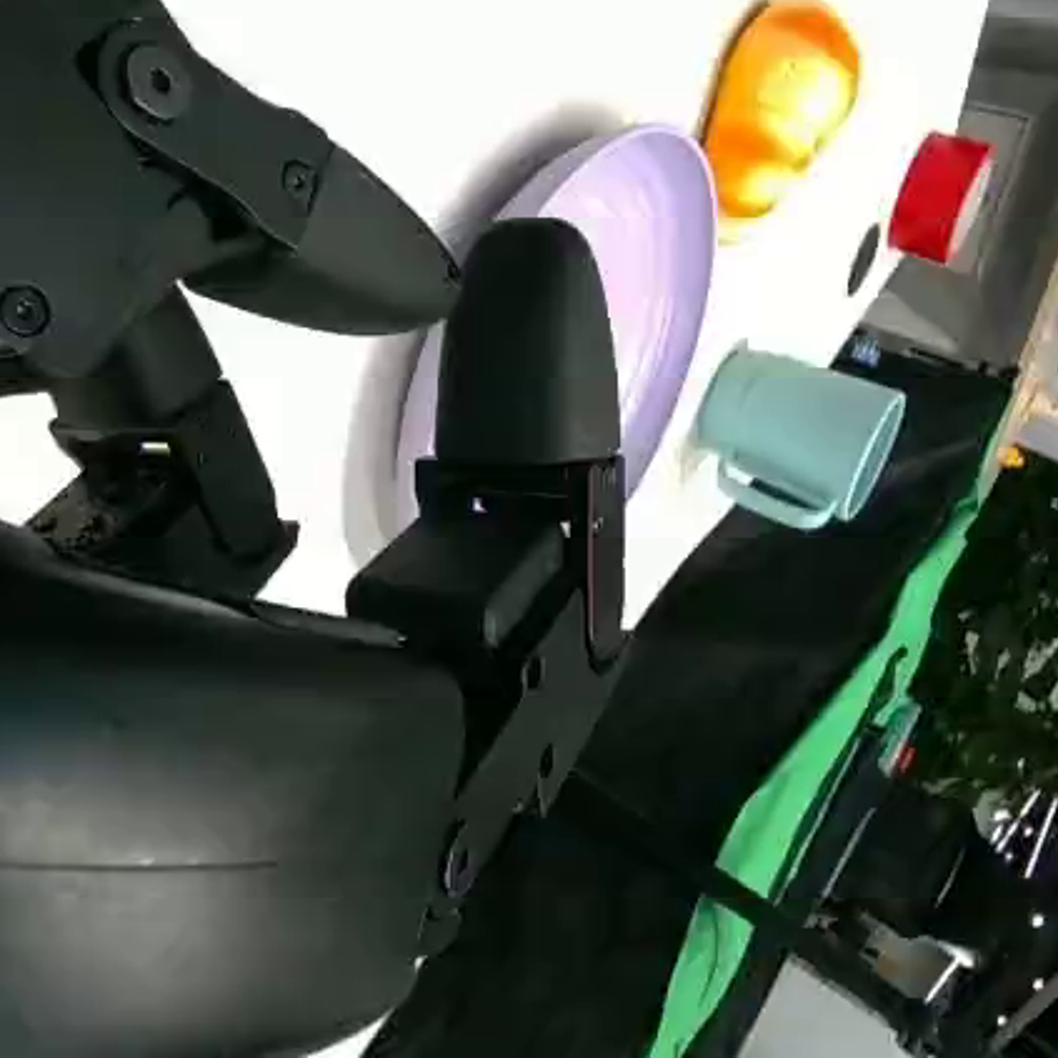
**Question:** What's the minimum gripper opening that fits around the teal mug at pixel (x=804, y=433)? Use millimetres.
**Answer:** 113 millimetres

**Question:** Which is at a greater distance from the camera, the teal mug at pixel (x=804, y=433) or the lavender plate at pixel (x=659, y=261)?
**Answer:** the teal mug

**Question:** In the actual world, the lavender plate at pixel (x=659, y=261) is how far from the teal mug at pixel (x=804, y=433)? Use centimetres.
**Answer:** 18.0 centimetres

